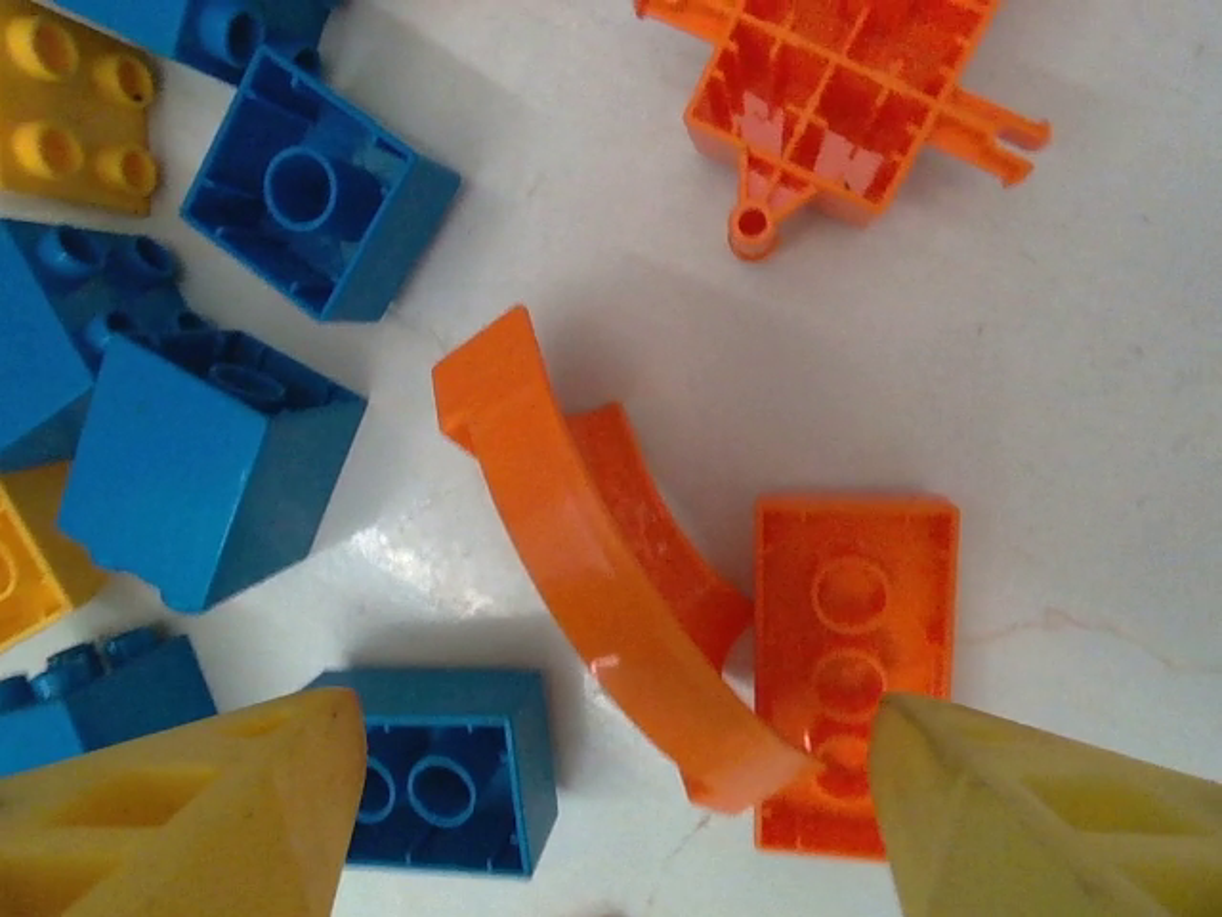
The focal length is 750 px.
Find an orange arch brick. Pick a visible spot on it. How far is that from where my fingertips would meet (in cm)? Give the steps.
Where the fingertips would meet: pixel (618, 727), depth: about 9.4 cm
Orange arch brick: pixel (652, 619), depth: about 9.5 cm
Ahead = object depth - fingertip depth = 9.5 - 9.4 = 0.1 cm
Right of the fingertips: about 0.4 cm
Down from the fingertips: about -1.3 cm
Total distance = sqrt(ahead^2 + right^2 + down^2) = sqrt(0.1^2 + 0.4^2 + (-1.3)^2) = 1.4 cm
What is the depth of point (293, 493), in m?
0.137
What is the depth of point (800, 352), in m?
0.130
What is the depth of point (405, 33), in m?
0.134
